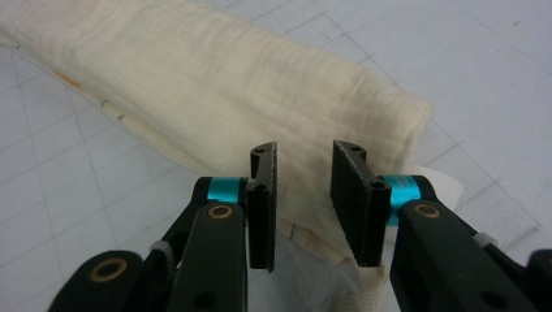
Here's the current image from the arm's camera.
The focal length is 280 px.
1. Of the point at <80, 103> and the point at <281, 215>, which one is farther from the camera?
point at <80, 103>
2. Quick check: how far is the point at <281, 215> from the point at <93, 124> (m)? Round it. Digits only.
0.11
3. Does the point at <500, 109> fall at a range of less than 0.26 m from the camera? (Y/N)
Y
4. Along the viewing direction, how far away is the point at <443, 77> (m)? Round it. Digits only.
0.13
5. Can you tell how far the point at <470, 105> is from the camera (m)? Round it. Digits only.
0.12
